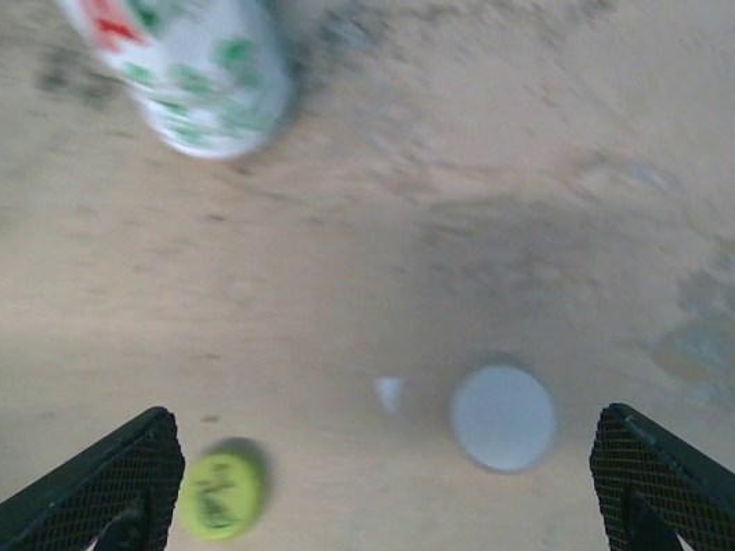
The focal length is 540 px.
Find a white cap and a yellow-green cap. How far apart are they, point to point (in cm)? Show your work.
White cap: at (503, 419), depth: about 20.6 cm
Yellow-green cap: at (221, 493), depth: about 19.1 cm
Gap across the image: about 10.5 cm
Depth gap = 20.6 - 19.1 = 1.5 cm
Straight-line distance = sqrt(gap across the image^2 + depth gap^2) = sqrt(10.5^2 + 1.5^2) = 10.6 cm
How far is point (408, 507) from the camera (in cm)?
19.6
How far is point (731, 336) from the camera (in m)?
0.21
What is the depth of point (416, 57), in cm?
26.8
